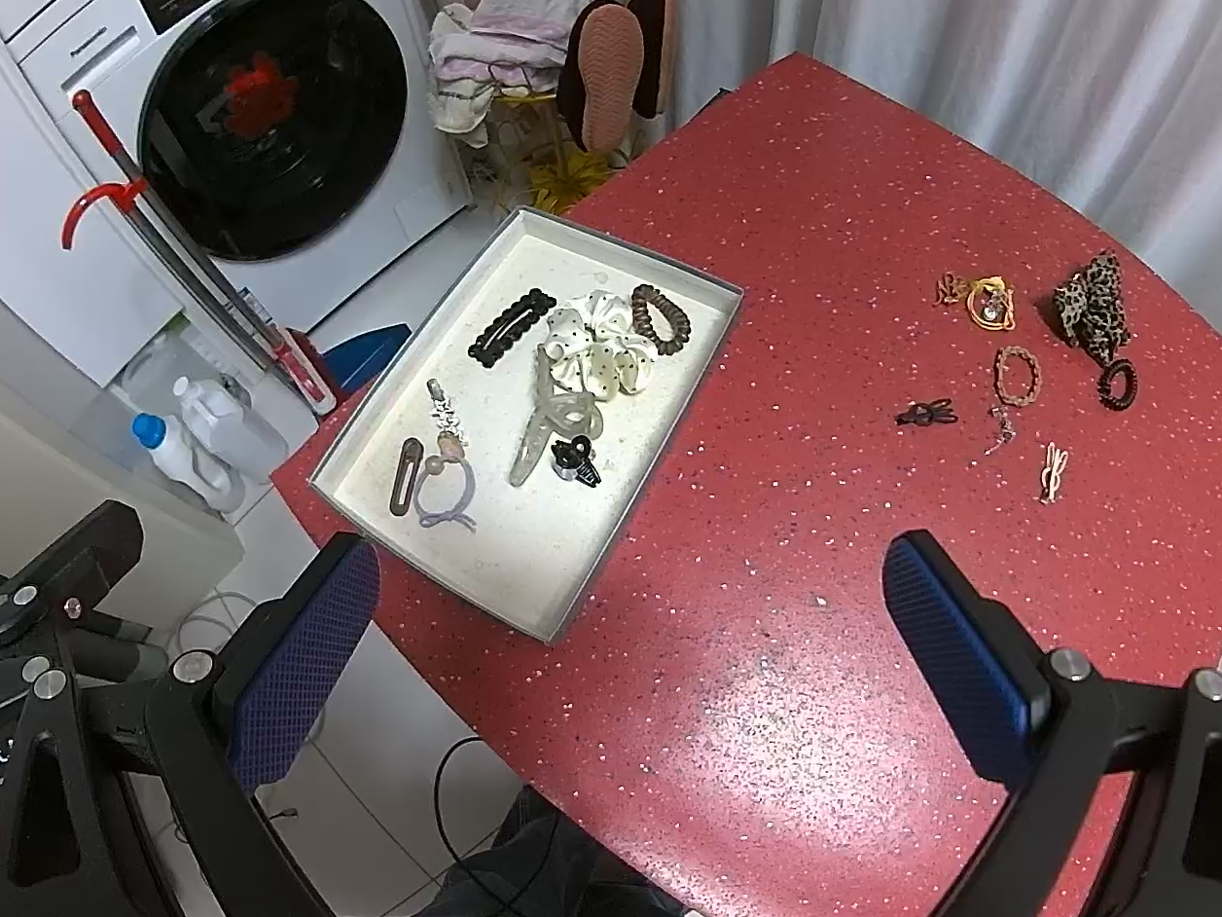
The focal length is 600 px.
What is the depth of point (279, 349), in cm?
84.6
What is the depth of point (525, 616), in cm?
37.3
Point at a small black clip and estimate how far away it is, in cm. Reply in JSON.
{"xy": [923, 412], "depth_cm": 43.3}
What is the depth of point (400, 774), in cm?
76.9
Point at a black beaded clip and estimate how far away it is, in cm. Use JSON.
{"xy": [518, 320], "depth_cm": 47.8}
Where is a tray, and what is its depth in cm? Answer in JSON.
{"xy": [539, 544], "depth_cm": 39.6}
